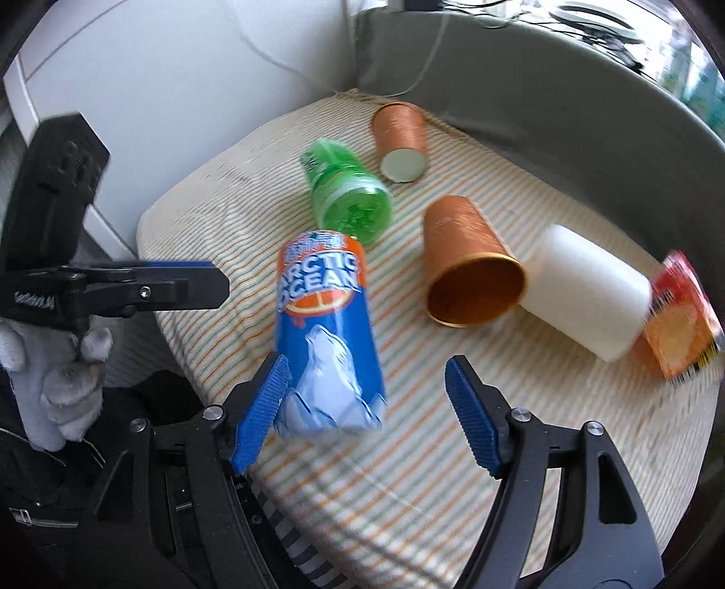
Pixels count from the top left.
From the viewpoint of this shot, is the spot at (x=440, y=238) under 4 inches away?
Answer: No.
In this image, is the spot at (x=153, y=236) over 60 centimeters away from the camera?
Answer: No.
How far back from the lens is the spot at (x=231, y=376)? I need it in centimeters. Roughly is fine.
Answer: Its depth is about 19 centimeters.
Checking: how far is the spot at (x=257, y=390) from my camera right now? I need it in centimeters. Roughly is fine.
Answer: Depth: 9 centimeters.
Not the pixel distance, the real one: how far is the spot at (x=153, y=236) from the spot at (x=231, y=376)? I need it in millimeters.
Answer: About 272 millimeters apart.
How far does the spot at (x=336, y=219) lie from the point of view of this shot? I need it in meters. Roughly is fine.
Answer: Approximately 0.21 meters.
